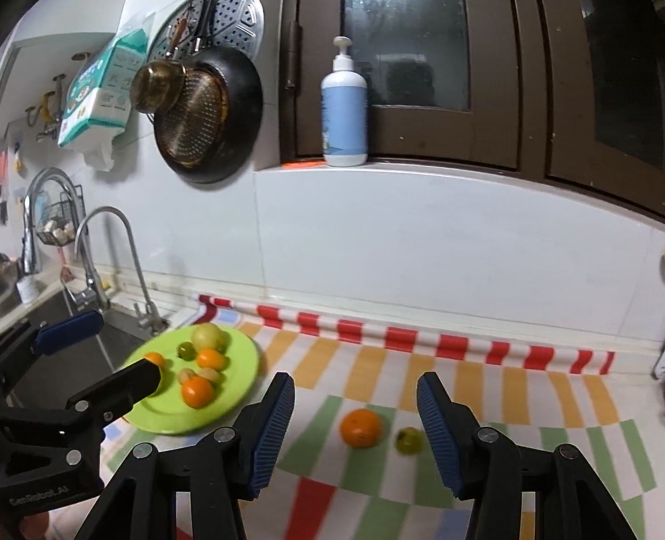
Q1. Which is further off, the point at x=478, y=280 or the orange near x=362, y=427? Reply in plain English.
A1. The point at x=478, y=280 is the more distant one.

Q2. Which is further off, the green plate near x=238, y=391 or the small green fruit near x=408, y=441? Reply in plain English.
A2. The green plate is the more distant one.

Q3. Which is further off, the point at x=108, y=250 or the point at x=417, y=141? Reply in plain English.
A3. The point at x=108, y=250 is the more distant one.

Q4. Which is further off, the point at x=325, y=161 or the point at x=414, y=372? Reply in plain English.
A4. The point at x=325, y=161 is the more distant one.

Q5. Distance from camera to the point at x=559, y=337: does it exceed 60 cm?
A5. no

